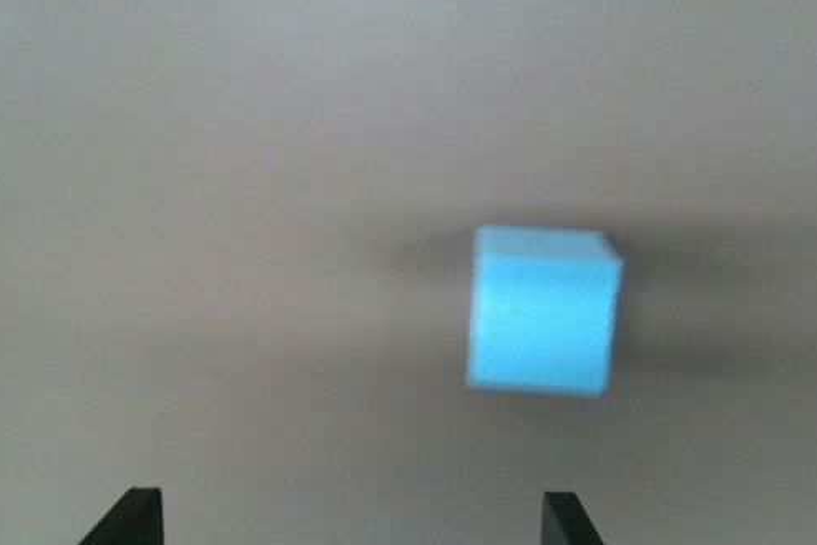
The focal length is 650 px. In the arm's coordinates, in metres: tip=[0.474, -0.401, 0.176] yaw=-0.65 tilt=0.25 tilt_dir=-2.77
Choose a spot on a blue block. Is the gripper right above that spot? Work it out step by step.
Blue block: at (547, 281)
Where the gripper would land: (421, 271)
Offset right in the image ≈ 0.057 m
Offset up in the image ≈ 0.024 m
Image right, in the arm's axes = (cos(yaw), sin(yaw)) = (cos(-0.65), sin(-0.65)) = (0.796, -0.605)
Image up, in the arm's axes = (-sin(yaw), cos(yaw)) = (0.605, 0.796)
Move = offset right × image right + offset up × image up = 0.057 × (0.796, -0.605) + 0.024 × (0.605, 0.796) = (0.060, -0.015) m
Goal = tip + move = (0.474, -0.401) + (0.060, -0.015) = (0.534, -0.416) m
Distance to move = √(0.060² + (-0.015)²) = 0.062 m
Lined up (within 0.02 m)? 0.062 ≥ 0.02, so no
